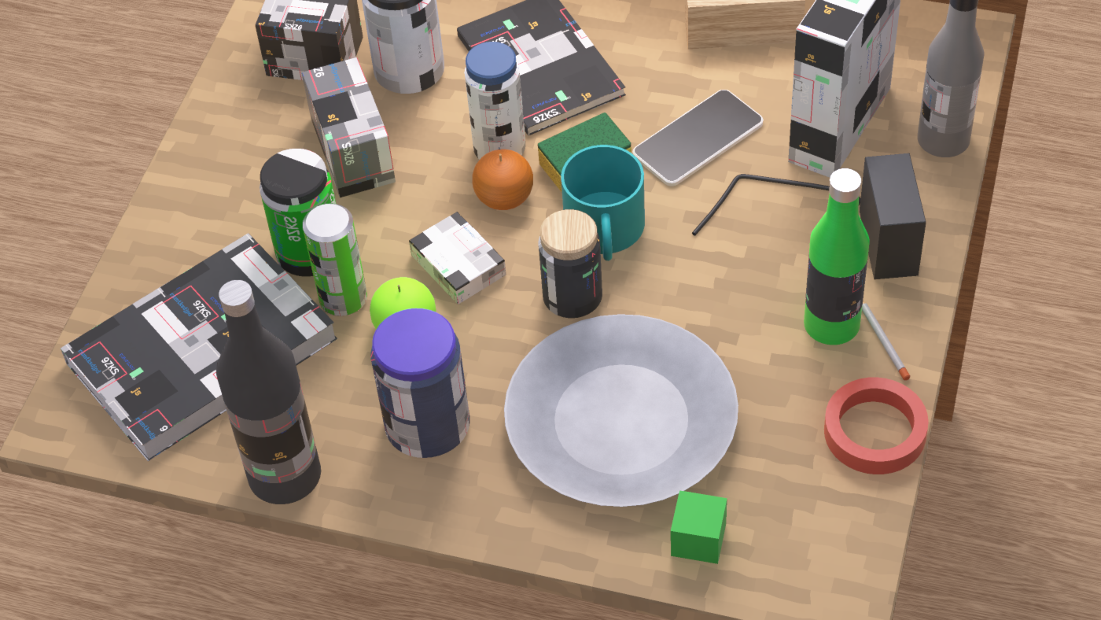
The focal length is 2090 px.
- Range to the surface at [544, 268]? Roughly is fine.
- Roughly 220 cm
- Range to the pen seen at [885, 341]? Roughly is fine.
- Roughly 221 cm
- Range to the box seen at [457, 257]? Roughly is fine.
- Roughly 228 cm
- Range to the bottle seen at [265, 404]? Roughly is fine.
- Roughly 199 cm
